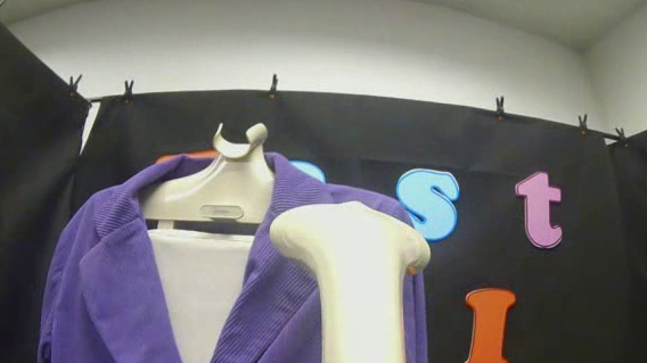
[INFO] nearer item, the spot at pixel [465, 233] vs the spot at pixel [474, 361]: the spot at pixel [474, 361]
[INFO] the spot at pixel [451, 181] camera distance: 1.135 metres
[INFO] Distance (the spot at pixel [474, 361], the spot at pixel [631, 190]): 1.016 metres
